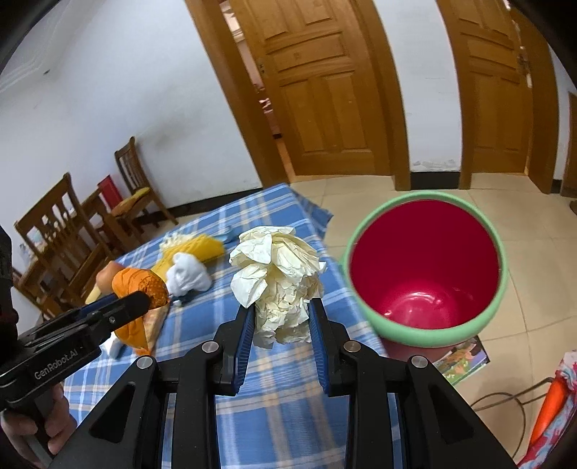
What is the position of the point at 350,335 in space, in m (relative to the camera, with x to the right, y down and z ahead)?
(0.063, 0.083, 0.192)

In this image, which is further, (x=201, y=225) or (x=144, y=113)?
(x=144, y=113)

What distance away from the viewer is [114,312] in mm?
113

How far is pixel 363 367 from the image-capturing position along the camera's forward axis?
63mm

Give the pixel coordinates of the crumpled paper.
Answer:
(278, 274)

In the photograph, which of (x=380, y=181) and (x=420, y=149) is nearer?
(x=420, y=149)

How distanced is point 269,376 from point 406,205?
0.323 m

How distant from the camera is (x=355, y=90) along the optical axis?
3.566 feet

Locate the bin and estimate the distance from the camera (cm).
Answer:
(426, 336), 17.5 cm

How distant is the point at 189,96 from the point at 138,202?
0.930 meters

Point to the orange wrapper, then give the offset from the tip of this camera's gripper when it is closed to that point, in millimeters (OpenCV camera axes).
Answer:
(137, 281), offset (-118, -8, 20)

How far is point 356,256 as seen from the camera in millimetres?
330

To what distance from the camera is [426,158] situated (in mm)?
1046

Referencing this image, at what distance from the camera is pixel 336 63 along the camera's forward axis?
39.33 inches

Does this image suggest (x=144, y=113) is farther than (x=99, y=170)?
No

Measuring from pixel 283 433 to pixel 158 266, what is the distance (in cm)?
34.3

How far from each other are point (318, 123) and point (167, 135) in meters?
1.146

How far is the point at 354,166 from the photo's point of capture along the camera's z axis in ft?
4.877

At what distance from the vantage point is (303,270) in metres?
0.107

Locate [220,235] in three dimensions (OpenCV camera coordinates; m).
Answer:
(-0.109, -0.019, 0.377)
